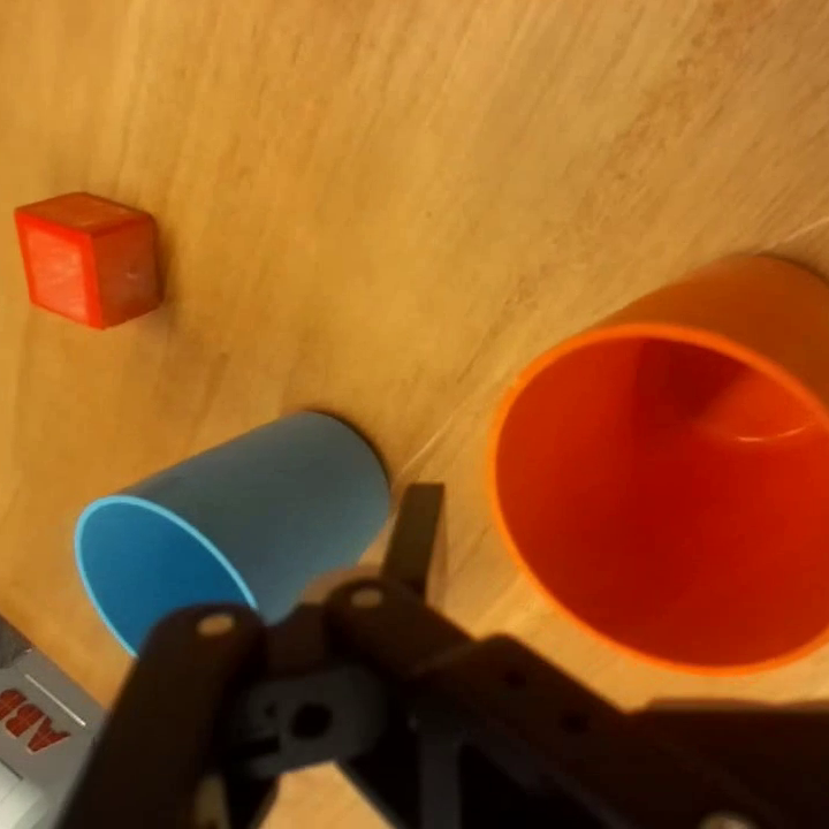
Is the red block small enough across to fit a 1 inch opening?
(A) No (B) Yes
A
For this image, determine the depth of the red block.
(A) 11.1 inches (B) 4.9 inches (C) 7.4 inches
A
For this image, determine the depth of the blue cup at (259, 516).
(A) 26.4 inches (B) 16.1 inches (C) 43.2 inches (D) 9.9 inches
D
